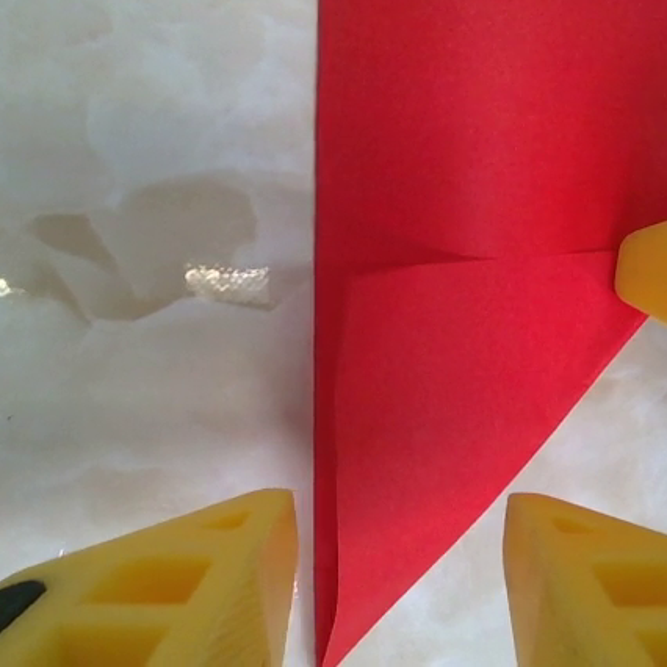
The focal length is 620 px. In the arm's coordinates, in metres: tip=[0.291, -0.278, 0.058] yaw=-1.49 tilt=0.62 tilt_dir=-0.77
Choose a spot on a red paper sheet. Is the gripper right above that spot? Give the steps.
Red paper sheet: pixel (503, 115)
Where the gripper would land: (302, 443)
Error right in the picture ≈ 0.049 m
Error up in the picture ≈ 0.074 m
Picture right, in the arm's axes = (cos(yaw), sin(yaw)) = (cos(-1.49), sin(-1.49)) = (0.081, -0.997)
Picture up, in the arm's axes = (-sin(yaw), cos(yaw)) = (0.997, 0.081)
Move = error right * picture right + error up * picture up = 0.049 * (0.081, -0.997) + 0.074 * (0.997, 0.081) = (0.078, -0.043) m
Goal = tip + move = (0.291, -0.278) + (0.078, -0.043) = (0.369, -0.321) m
Length of the move = sqrt(0.078^2 + (-0.043)^2) = 0.089 m
Lined up (within 0.02 m)? 0.089 >= 0.02, so no
